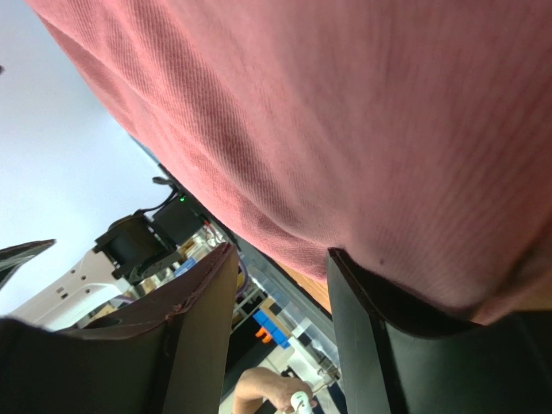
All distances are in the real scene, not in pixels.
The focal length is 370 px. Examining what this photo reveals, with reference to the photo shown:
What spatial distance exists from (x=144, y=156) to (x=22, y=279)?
0.36m

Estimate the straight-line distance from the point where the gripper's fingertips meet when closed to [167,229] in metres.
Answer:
0.42

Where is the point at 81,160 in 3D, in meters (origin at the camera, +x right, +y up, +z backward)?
(-0.386, 0.092, -0.741)

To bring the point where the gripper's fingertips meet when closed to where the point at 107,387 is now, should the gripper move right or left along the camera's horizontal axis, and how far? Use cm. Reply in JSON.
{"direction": "left", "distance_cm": 2.7}

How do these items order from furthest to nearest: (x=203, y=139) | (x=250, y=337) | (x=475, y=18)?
(x=250, y=337)
(x=203, y=139)
(x=475, y=18)

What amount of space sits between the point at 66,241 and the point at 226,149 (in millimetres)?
826

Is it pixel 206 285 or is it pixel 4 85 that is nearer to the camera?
pixel 206 285

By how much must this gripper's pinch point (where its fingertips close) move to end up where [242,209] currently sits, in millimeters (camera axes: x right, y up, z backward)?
(-16, 16, -6)

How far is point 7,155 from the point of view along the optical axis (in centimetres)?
65.4

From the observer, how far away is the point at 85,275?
0.49 metres

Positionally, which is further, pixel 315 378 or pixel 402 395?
pixel 315 378

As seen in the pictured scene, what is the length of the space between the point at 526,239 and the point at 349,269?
0.177 ft

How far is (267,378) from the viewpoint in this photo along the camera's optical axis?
1035 millimetres

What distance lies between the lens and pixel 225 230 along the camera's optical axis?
50.8 cm

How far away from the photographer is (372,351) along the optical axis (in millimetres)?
79

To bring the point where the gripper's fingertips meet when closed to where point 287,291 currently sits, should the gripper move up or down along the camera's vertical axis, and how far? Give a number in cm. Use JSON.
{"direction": "down", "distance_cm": 9.2}

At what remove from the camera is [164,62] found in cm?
10.1

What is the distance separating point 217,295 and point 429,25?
94 millimetres

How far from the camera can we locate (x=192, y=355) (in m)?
0.09

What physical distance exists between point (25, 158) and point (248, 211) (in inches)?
27.14

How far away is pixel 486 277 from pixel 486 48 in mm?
47

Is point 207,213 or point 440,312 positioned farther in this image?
point 207,213

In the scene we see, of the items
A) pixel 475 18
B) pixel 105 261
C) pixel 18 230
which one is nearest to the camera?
pixel 475 18

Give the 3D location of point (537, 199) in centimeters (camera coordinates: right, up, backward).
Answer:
(4.0, 0.1, -5.6)

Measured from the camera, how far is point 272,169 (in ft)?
0.37

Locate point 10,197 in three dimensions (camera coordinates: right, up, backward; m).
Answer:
(-0.494, 0.018, -0.691)

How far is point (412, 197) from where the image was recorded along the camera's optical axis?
0.07 m
